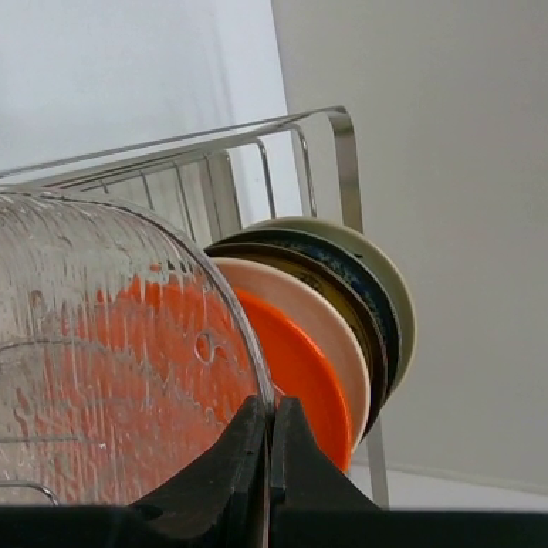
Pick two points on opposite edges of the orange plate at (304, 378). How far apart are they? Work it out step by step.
Real size: about 8.6 cm
Opposite edges: (244, 290), (350, 441)
Size in the image = sqrt((350 - 244)^2 + (441 - 290)^2) = 184 px
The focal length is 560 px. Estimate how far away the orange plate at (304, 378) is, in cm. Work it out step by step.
Distance from the camera = focal length * real size / size in the image = 560 * 8.6 / 184 = 26.2 cm
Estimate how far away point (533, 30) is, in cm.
44.8
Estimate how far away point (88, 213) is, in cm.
16.1
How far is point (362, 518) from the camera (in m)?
0.03
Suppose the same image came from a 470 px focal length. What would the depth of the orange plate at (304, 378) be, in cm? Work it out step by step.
Distance from the camera = focal length * real size / size in the image = 470 * 8.6 / 184 = 22.0 cm
